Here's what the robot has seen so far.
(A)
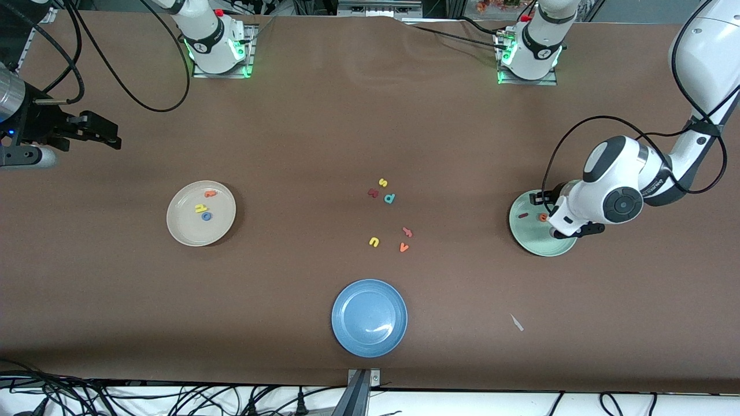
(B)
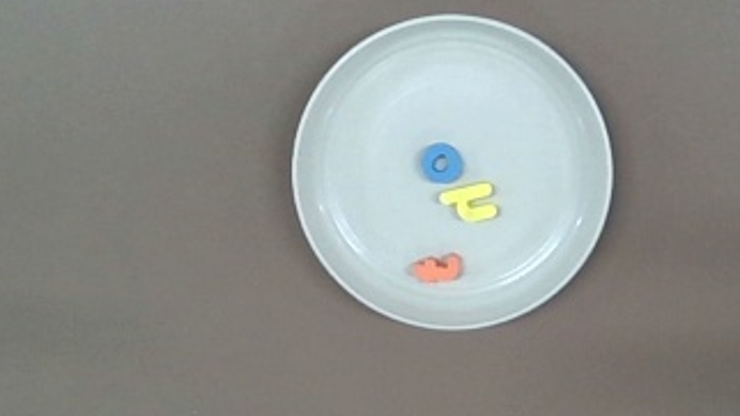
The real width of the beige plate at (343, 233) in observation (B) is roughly 20.2 cm.
